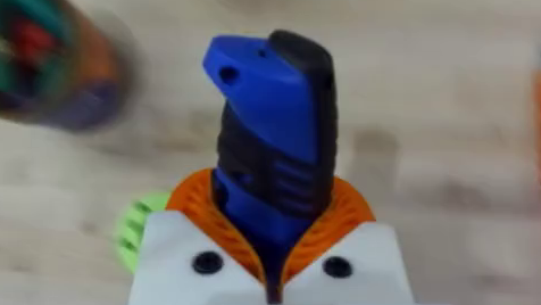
**Which of the surface at (475,260) and the surface at (116,63) is the camera farther from? Tell me briefly.**
The surface at (116,63).

**Depth reading at the surface at (360,82)? Tell me briefly.**
Looks like 42.7 cm.

**What is the depth value of the surface at (398,175)? Tell me briefly.**
The camera is 40.7 cm from the surface at (398,175).

**How far are the surface at (360,82) and the surface at (398,175) from each other? Tell me briefly.**
10.2 cm or so.

**Please tell me the depth of the surface at (115,19) as seen from the camera. Tell me briefly.**
The surface at (115,19) sits about 48.1 cm away.

**Estimate the true distance between the surface at (533,150) and the surface at (500,282). Tell me briefly.**
Estimated: 12.6 cm.

**Depth reading at the surface at (500,282)? Tell me briefly.**
It's 37.6 cm away.

